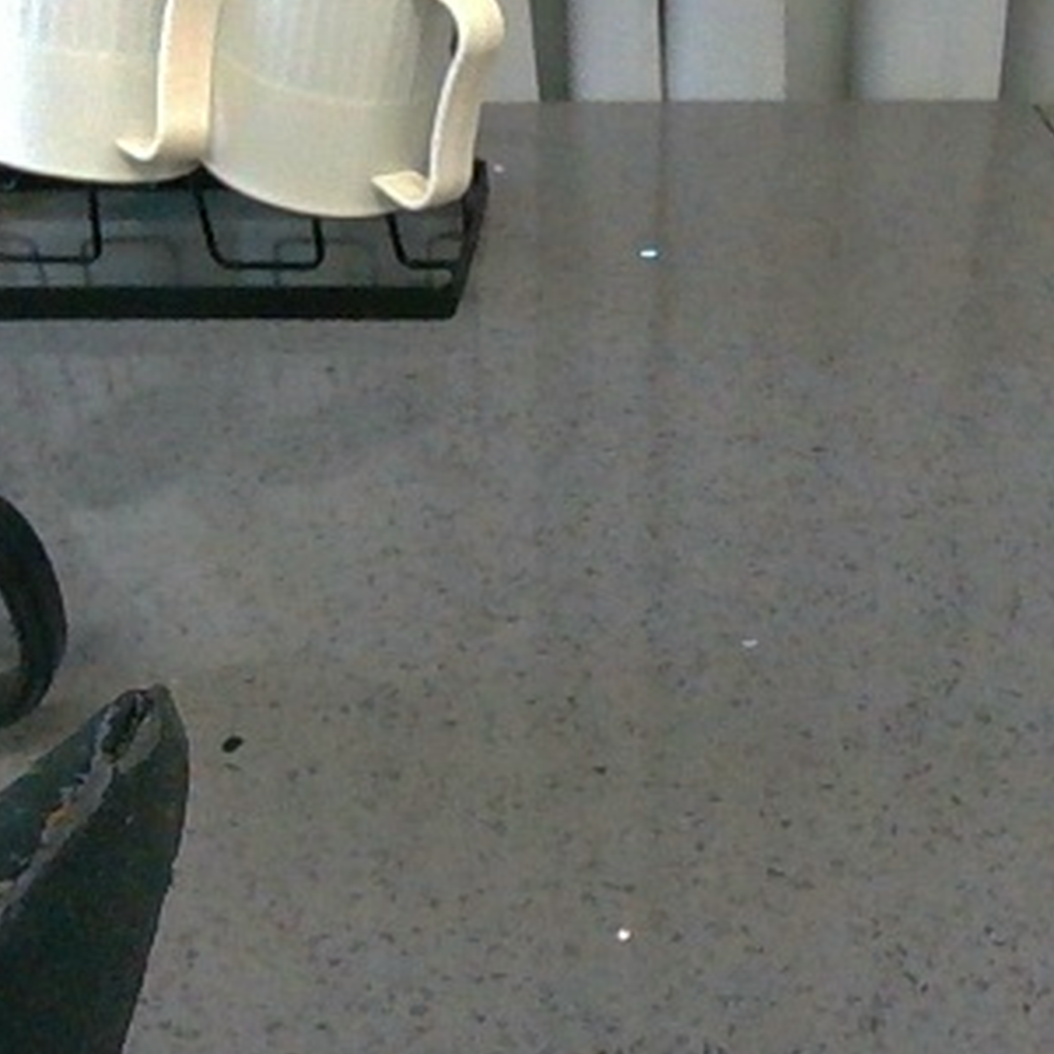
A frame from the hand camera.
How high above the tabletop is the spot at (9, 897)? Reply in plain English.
It's 0.167 m up.
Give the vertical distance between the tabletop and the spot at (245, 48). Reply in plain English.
Its height is 0.107 m.
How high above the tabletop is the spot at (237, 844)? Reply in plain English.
It's 0.000 m up.
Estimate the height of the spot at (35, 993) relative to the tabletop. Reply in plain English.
Its height is 0.161 m.
